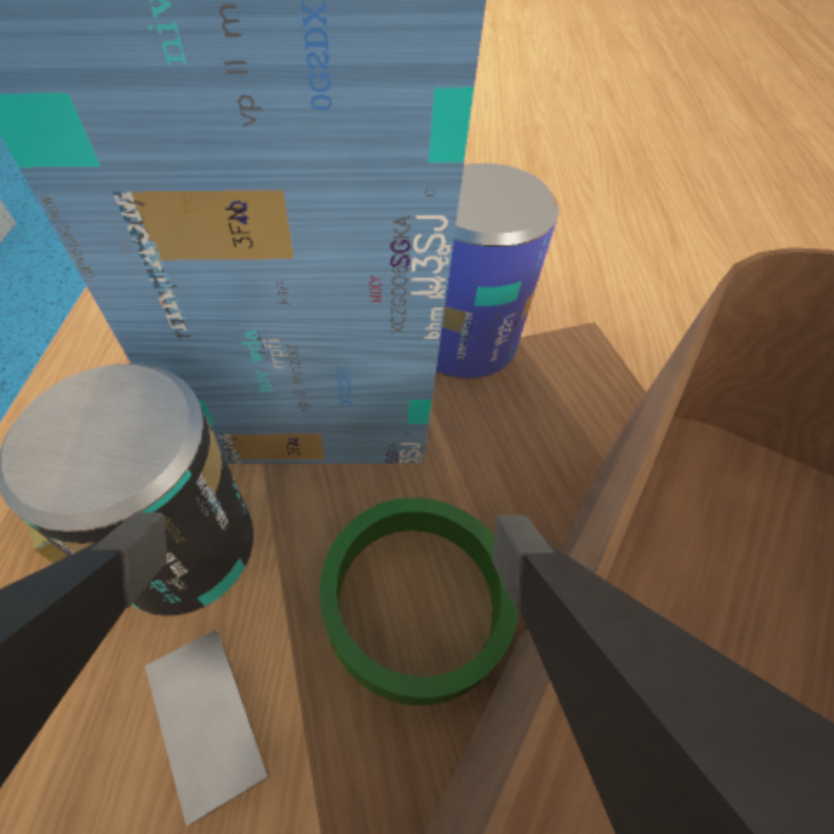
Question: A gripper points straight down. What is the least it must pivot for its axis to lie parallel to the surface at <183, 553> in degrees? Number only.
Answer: 0

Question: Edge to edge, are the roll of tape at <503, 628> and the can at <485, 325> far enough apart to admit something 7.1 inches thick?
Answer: No.

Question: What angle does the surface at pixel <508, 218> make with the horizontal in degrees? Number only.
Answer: 0

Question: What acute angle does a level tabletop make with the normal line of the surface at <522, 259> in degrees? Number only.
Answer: 0

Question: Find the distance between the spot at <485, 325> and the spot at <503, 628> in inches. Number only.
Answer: 6.4

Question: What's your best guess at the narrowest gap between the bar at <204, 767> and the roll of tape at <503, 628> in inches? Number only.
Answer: 1.8

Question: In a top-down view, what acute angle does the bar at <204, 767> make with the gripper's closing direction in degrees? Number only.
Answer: 62

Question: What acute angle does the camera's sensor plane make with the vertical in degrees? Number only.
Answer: 54

